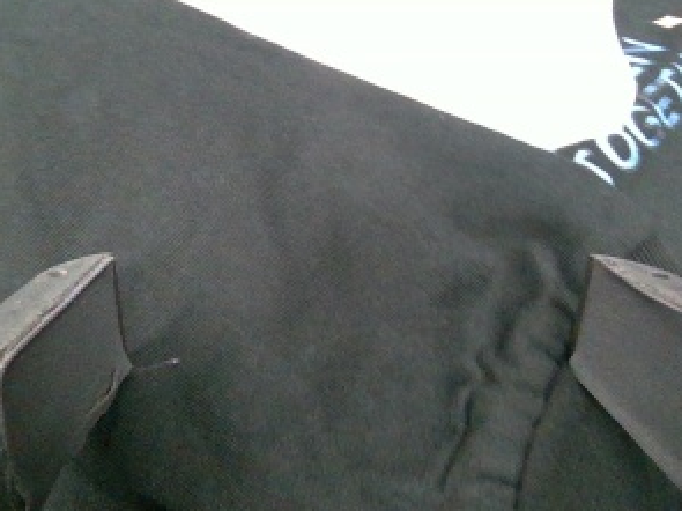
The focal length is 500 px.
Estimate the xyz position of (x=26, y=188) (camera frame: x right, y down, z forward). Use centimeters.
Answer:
(-6.6, -1.4, 10.0)

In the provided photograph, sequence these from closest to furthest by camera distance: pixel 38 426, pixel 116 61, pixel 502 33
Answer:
1. pixel 38 426
2. pixel 116 61
3. pixel 502 33

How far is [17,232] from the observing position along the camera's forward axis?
96 millimetres

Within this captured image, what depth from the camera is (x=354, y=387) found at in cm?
8.8

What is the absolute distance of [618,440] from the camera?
0.288ft

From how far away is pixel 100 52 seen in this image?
0.127 m

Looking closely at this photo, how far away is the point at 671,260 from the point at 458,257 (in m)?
0.044

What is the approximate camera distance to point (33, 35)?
4.99 inches

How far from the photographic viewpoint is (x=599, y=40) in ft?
0.483

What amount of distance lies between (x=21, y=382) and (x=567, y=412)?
0.277 ft

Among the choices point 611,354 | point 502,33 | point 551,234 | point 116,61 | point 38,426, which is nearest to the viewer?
point 38,426

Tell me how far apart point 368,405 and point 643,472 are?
4.6cm

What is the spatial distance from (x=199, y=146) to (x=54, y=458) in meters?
0.071

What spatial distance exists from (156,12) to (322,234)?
9.0 centimetres

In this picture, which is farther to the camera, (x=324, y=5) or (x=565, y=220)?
(x=324, y=5)

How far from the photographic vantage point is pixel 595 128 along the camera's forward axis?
0.410 feet

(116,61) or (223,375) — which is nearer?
(223,375)

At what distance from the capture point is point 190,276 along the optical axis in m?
0.095

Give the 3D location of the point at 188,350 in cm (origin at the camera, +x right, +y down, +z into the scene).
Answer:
(-2.8, 1.7, 8.9)

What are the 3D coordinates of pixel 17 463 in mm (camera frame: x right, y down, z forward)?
(-39, 25, 58)

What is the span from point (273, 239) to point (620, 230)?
0.070 m

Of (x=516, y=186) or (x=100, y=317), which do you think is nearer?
(x=100, y=317)

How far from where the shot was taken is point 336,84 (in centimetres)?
12.6
